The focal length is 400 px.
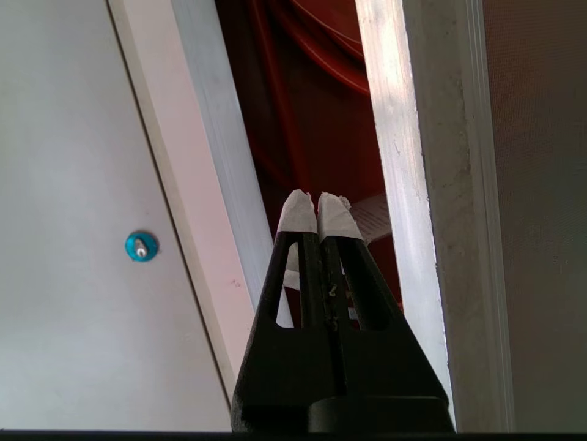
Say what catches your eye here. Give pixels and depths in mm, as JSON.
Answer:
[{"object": "fire hydrant cabinet", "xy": [310, 122], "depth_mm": 542}]

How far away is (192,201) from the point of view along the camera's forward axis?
1.920 ft

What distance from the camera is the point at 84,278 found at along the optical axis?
2.066 ft

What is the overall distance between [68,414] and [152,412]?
0.148 meters

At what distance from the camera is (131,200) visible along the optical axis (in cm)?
60.6

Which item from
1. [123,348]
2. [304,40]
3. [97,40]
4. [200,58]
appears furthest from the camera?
[123,348]

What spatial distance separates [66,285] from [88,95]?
0.303 meters

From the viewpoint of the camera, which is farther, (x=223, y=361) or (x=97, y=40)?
(x=223, y=361)

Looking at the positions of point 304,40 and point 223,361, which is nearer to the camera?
point 304,40

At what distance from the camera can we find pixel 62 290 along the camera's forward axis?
631 millimetres

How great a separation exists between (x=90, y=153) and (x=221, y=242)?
237 mm

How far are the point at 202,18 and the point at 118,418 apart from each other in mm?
676

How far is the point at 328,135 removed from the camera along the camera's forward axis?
1.809 ft

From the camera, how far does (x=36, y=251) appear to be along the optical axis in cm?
61.3

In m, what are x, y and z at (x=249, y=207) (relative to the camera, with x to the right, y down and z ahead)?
(-0.044, -0.012, 0.393)

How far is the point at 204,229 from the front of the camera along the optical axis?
59.6 centimetres

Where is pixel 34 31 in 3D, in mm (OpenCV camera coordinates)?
(-361, -263, 535)

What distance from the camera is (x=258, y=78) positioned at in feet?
1.536
